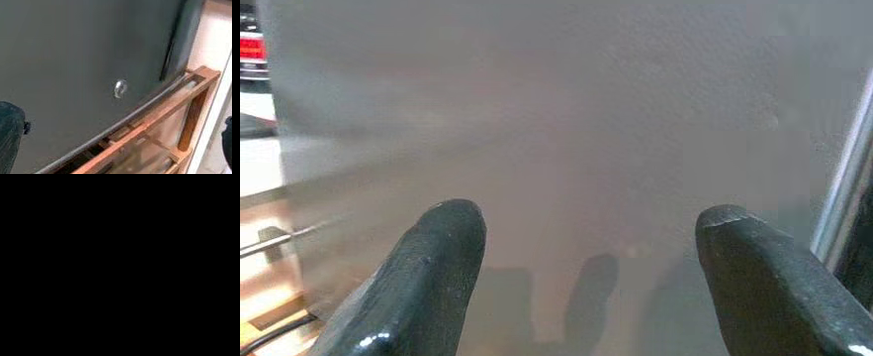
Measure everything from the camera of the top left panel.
Camera-to-pixel <207, 118> range in cm? 63.4 cm
What's the z-distance of pixel <7, 171> from the camera in cm? 9.0 cm
Tell me which of pixel <196, 157> and pixel <158, 95> is more distant from the lens. pixel <196, 157>
Find the depth of pixel <206, 146>. Measure in cm. 66.1 cm
Straight-line distance, pixel <158, 95> to pixel <126, 106> in cm? 8.4 cm
depth from camera for pixel <126, 106>
Measure in cm. 37.5 cm
Looking at this photo, what's the depth of pixel <226, 55> in cm? 57.4 cm
